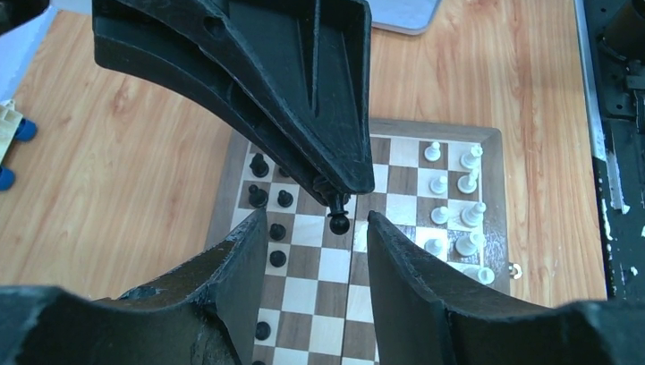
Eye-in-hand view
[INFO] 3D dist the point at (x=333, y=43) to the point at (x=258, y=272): 100 mm
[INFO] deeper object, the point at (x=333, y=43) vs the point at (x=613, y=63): the point at (x=613, y=63)
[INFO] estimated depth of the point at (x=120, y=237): 415 mm
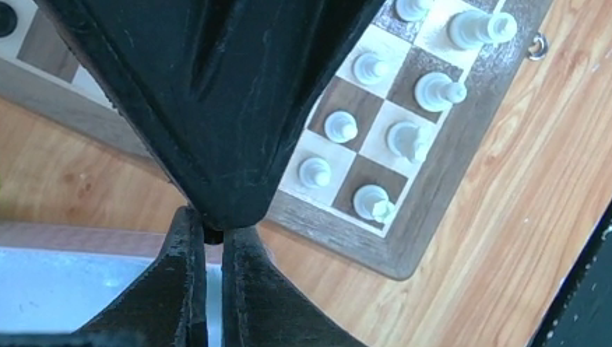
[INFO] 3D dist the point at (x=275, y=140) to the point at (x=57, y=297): 263 mm
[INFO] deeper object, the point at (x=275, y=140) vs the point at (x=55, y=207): the point at (x=55, y=207)
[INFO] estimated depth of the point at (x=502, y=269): 367 mm
